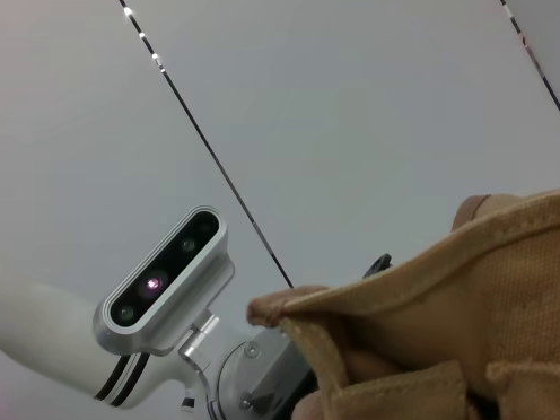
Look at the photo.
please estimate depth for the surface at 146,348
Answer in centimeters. 37.8 cm.
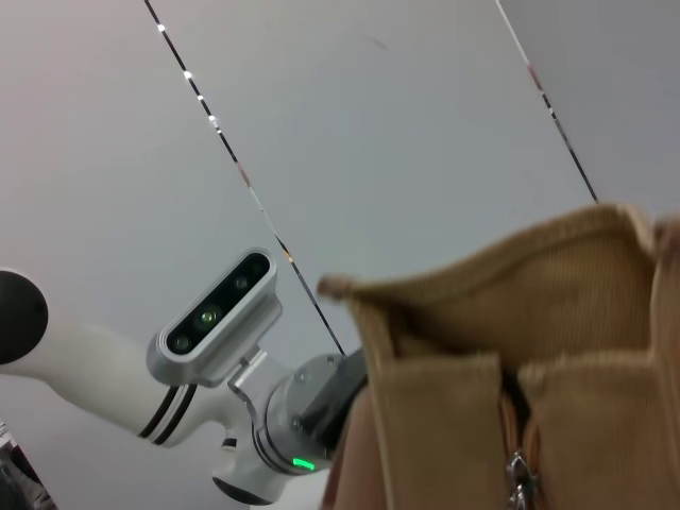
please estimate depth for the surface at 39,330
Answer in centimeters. 42.3 cm.
